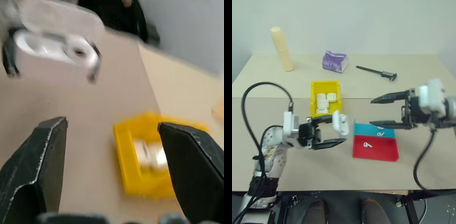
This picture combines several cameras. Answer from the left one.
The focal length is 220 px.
how far away is the spot at pixel column 26, row 44 from the camera in this shot
Judging by eye, the spot at pixel column 26, row 44 is 0.136 m from the camera.
How far does the camera sit from the spot at pixel column 135, row 201?
The camera sees the spot at pixel column 135, row 201 at a depth of 0.325 m.
The spot at pixel column 22, row 47 is how far from the camera?
The scene depth at the spot at pixel column 22, row 47 is 0.134 m.
Need to know the nearer one: the spot at pixel column 58, row 186 or the spot at pixel column 126, row 148.
For the spot at pixel column 58, row 186 versus the spot at pixel column 126, row 148, closer to the camera is the spot at pixel column 58, row 186.
